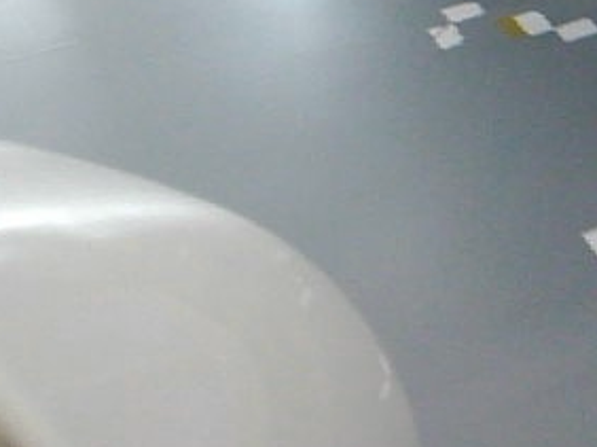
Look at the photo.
closer: the surface at [246, 176] or the surface at [593, 441] ... the surface at [593, 441]
closer: the surface at [96, 426] or the surface at [83, 198] ... the surface at [96, 426]
closer: the surface at [132, 439] or the surface at [360, 157] ... the surface at [132, 439]
depth at the surface at [263, 41] ... 1.93 metres
Euclidean the surface at [246, 176]–the surface at [593, 441] ... 0.71 metres
the surface at [263, 41] to the surface at [360, 157] straight line ... 0.39 metres
